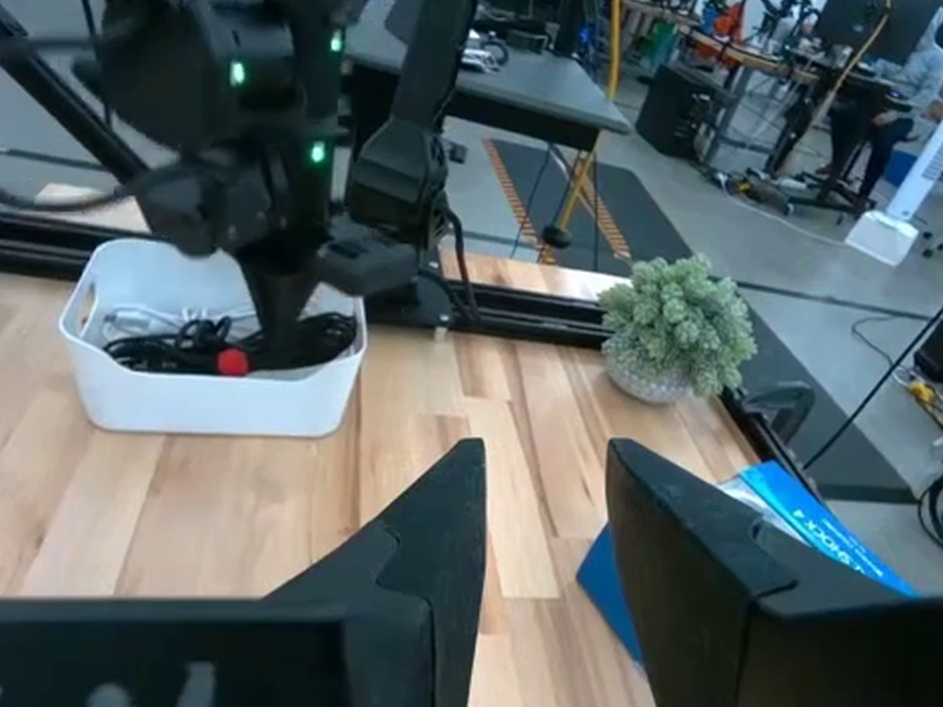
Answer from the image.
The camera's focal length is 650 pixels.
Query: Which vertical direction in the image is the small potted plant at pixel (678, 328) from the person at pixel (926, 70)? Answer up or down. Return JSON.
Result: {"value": "down"}
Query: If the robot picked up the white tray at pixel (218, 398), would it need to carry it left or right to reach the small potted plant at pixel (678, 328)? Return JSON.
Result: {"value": "right"}
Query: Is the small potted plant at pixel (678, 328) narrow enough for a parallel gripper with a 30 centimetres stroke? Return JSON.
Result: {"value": true}
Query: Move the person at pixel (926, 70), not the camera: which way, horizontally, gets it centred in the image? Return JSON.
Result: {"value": "left"}
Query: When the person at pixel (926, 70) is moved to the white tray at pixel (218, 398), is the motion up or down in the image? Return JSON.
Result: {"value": "down"}
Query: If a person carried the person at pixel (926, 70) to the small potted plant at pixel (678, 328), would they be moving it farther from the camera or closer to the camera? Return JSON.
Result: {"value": "closer"}
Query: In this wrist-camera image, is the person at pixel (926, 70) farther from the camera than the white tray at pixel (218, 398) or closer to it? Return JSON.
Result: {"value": "farther"}
